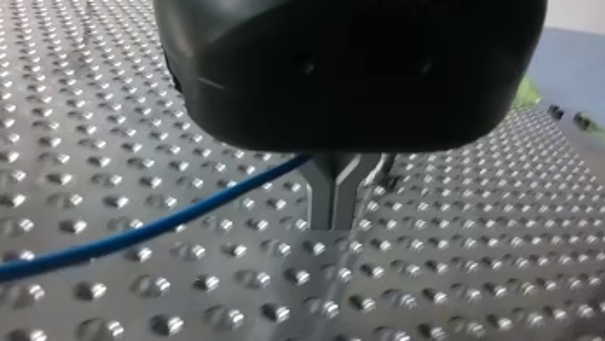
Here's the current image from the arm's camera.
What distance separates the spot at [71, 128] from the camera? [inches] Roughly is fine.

8 inches.

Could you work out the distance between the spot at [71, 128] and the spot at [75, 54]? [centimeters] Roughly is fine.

11 centimeters.

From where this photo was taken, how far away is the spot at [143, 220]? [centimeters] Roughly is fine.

16 centimeters.

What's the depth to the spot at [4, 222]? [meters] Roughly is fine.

0.14 meters.

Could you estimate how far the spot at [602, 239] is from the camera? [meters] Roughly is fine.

0.26 meters.

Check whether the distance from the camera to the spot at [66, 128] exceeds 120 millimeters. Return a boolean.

True

